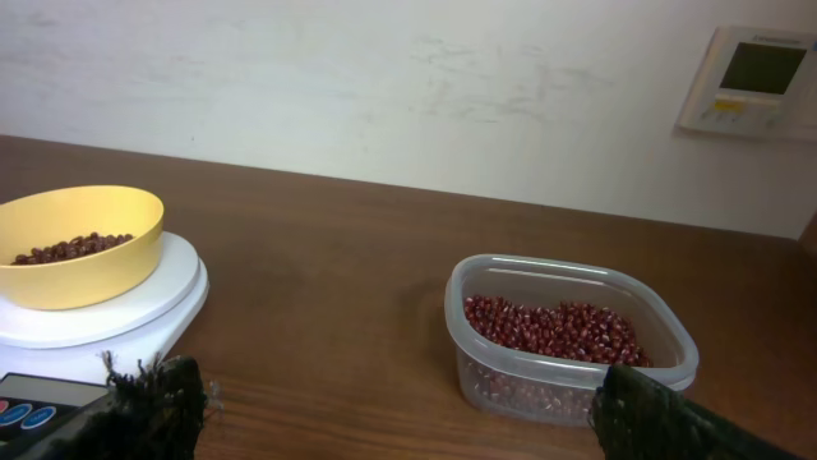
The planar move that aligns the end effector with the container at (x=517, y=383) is 7 centimeters to the right and 13 centimeters down.
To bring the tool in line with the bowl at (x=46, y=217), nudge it left.
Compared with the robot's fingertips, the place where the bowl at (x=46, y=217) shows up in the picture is higher.
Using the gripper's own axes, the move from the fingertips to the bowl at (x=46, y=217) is 29 centimeters to the left, 6 centimeters down and 23 centimeters forward.
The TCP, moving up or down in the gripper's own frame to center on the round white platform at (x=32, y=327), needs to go 10 centimeters down.
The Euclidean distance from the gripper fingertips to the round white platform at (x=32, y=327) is 30 centimeters.
